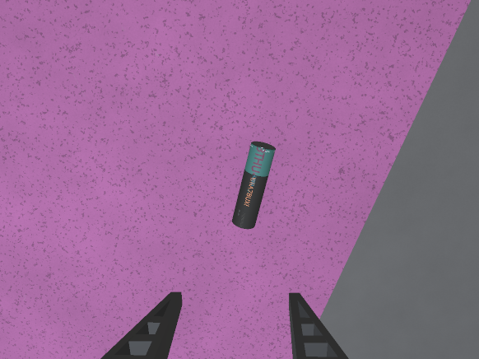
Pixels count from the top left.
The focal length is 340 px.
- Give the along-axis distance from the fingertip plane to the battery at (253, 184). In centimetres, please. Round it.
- Close to 8 cm.
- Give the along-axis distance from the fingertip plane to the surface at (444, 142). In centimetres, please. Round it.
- Close to 9 cm.
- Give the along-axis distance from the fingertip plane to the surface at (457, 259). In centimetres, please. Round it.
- Close to 9 cm.
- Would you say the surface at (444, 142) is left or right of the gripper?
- Should be right.
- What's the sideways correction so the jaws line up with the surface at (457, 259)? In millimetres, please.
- 135 mm to the right, more or less.
